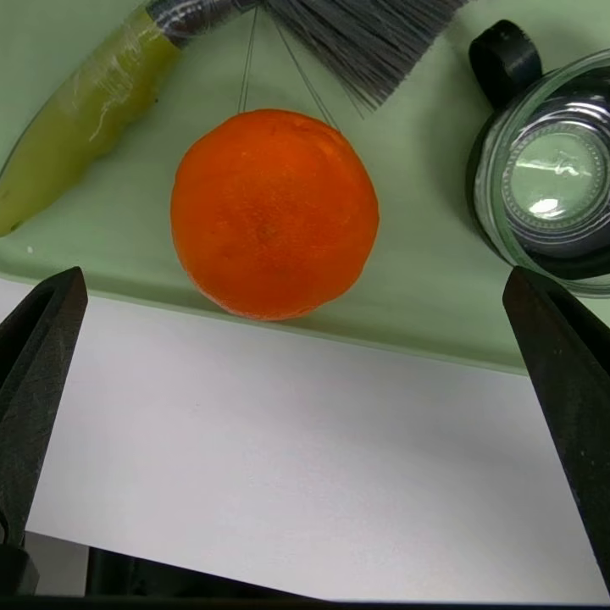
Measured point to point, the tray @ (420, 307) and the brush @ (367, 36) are 11.1 cm apart.
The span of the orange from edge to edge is 6.7 cm.
